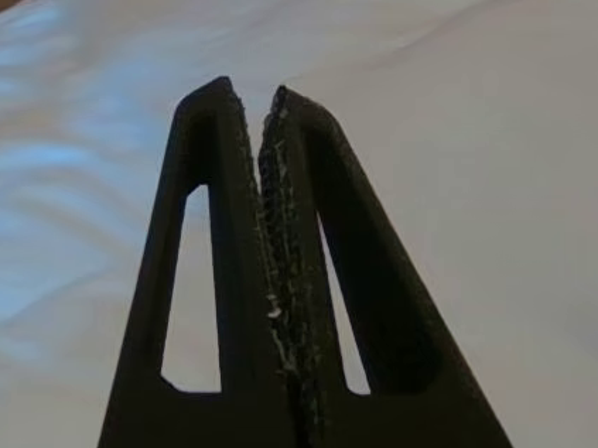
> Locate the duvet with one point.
557,238
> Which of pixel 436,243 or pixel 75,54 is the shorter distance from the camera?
pixel 436,243
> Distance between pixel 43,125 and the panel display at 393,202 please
can't see any panel display
